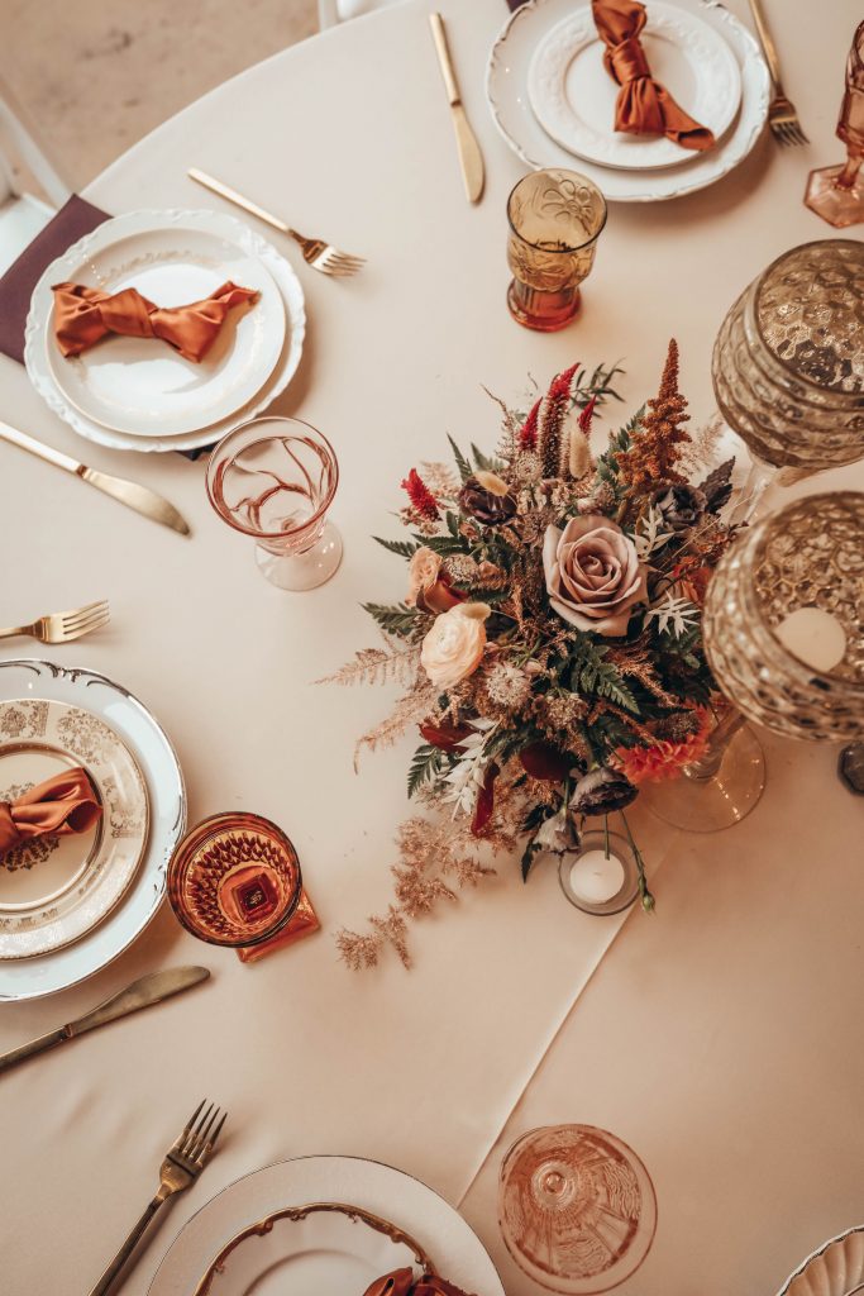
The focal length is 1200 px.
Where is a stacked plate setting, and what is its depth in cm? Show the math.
Pixel: (152, 367)
Edge pixels: (38, 390), (294, 276)
Apparent span = √((294 - 38)² + (390 - 276)²) = 280 px
Real span ≈ 26.0 cm
Depth = focal length × real span / apparent span = 1200 × 26.0 / 280 = 111.4 cm
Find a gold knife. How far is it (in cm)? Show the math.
Pixel: (459, 115)
Edge pixels: (434, 13), (478, 201)
Apparent span = √((478 - 434)² + (201 - 13)²) = 193 px
Real span ≈ 19.2 cm
Depth = focal length × real span / apparent span = 1200 × 19.2 / 193 = 119.4 cm
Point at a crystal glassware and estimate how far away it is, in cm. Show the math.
Pixel: (280, 498)
Edge pixels: (252, 422), (314, 587)
Apparent span = √((314 - 252)² + (587 - 422)²) = 176 px
Real span ≈ 15.7 cm
Depth = focal length × real span / apparent span = 1200 × 15.7 / 176 = 107.0 cm
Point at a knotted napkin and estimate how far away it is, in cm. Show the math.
Pixel: (142, 317)
Edge pixels: (56, 317), (256, 299)
Apparent span = √((256 - 56)² + (317 - 299)²) = 201 px
Real span ≈ 18.3 cm
Depth = focal length × real span / apparent span = 1200 × 18.3 / 201 = 109.3 cm
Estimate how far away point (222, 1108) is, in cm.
96.1
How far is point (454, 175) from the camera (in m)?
1.195
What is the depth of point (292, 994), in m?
0.984
